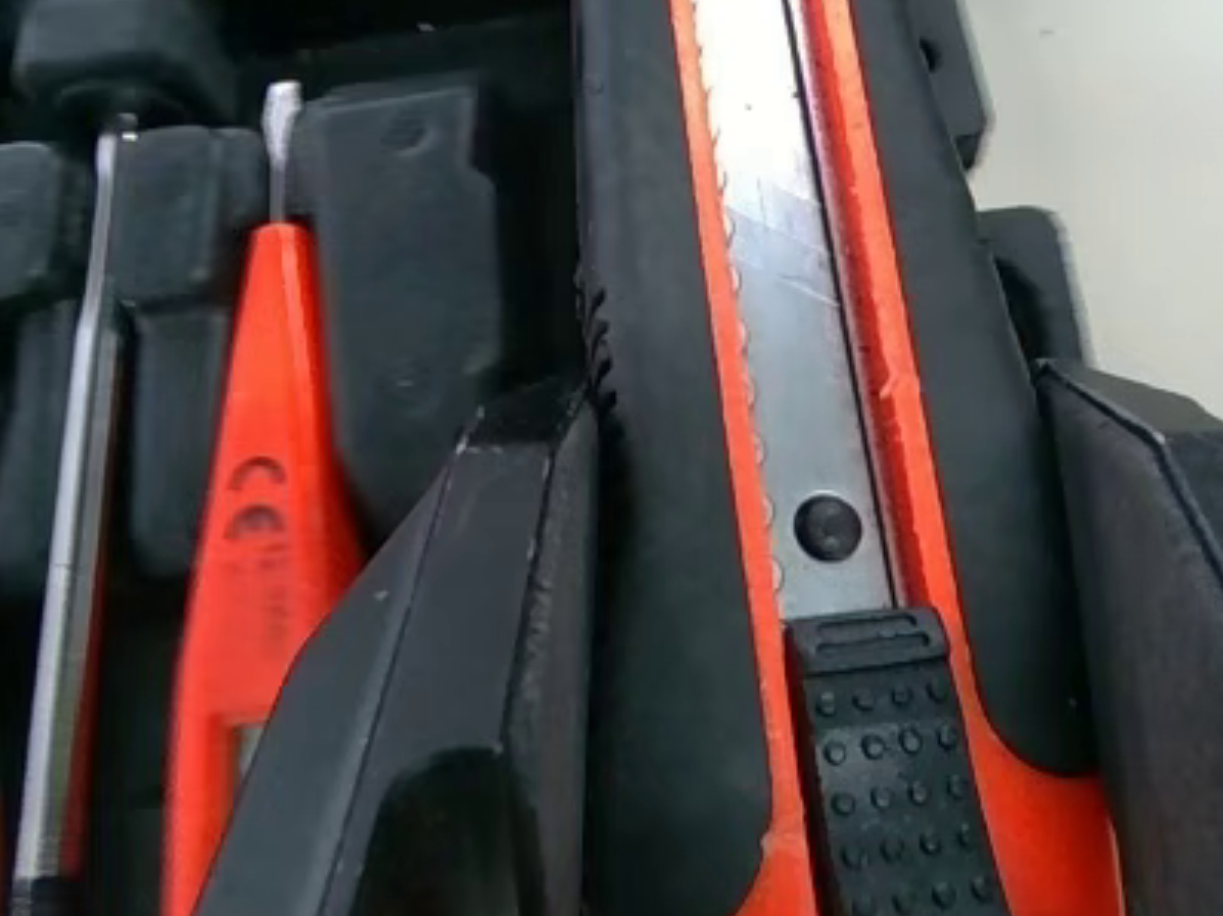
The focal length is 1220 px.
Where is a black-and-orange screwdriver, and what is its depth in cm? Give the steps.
Pixel: (277, 565)
Edge pixels: (204, 521), (355, 545)
Size in the image = √((355 - 204)² + (545 - 521)²) = 153 px
Actual size ≈ 1.4 cm
Distance from the camera = focal length · actual size / size in the image = 1220 · 1.4 / 153 = 11.2 cm
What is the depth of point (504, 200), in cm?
12.8
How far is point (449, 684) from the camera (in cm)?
6.0
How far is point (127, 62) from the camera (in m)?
0.132
